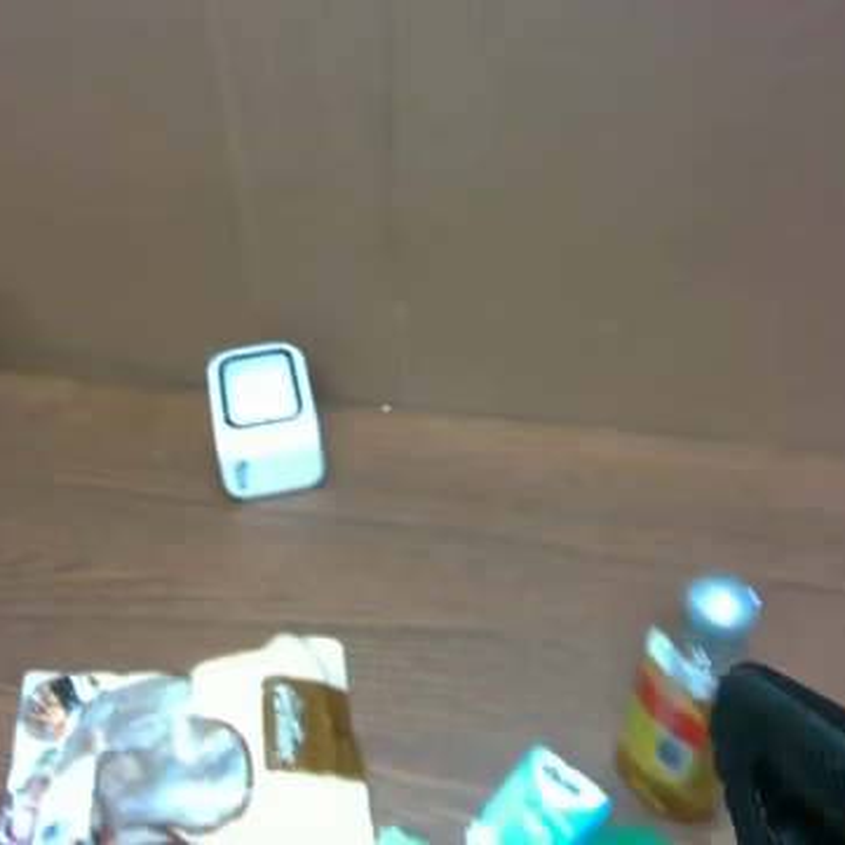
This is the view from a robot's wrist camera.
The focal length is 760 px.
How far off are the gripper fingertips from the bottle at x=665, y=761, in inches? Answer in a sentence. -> It measures 15.8 in.
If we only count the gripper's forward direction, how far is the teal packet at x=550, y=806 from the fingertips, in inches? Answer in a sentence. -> It's 8.9 in.
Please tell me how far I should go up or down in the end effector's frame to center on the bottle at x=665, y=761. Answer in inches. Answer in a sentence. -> In gripper coordinates, the vertical correction needed to align with the bottle at x=665, y=761 is 10.8 in down.
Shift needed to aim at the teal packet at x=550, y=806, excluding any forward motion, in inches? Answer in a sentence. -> Go 4.4 in to the right and 12.0 in down.
